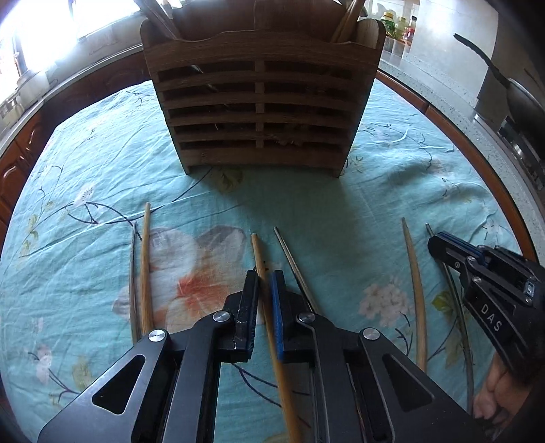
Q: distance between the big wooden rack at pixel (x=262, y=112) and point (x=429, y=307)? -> 18.4 cm
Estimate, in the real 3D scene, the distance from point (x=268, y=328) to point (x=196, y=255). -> 6.5 cm
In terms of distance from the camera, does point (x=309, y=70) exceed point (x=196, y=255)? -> No
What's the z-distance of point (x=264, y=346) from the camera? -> 10.4 cm
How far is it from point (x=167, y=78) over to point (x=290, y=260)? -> 14.3 cm
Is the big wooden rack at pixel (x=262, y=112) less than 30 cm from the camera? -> Yes
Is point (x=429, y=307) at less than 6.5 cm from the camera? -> No
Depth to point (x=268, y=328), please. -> 10.8 cm
